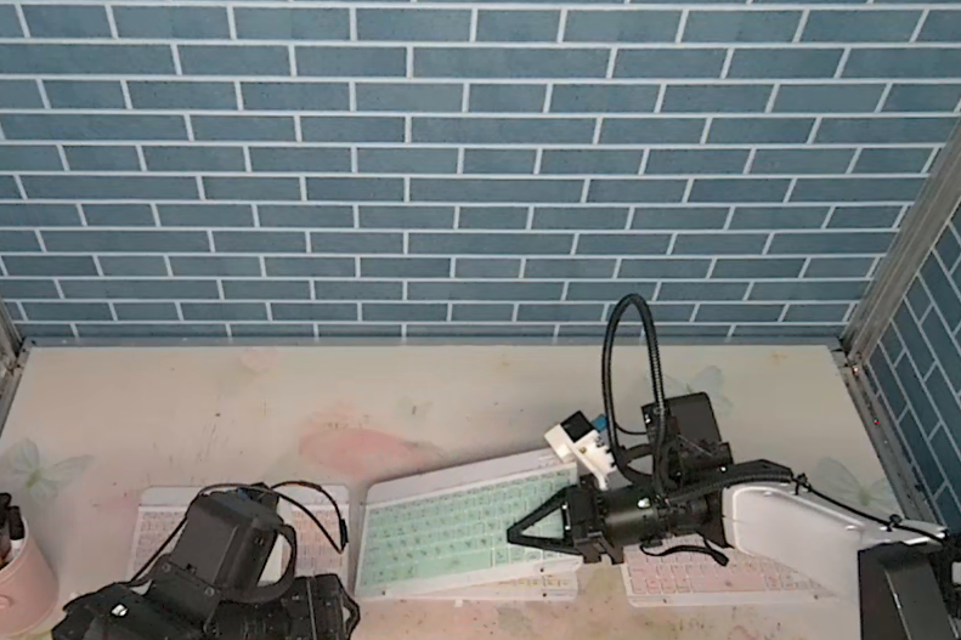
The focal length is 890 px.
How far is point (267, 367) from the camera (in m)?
1.215
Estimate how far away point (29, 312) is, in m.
1.238
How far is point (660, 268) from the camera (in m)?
1.180
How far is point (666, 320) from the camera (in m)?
1.252
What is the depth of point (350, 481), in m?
1.077
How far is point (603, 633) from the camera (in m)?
0.965
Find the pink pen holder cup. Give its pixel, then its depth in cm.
(17, 598), 90.8 cm
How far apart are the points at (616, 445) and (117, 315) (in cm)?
72.6
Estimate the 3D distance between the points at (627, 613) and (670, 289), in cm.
46.6
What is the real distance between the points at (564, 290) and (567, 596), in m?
0.437
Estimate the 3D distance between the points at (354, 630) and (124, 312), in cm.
67.7
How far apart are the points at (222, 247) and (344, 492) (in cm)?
35.9
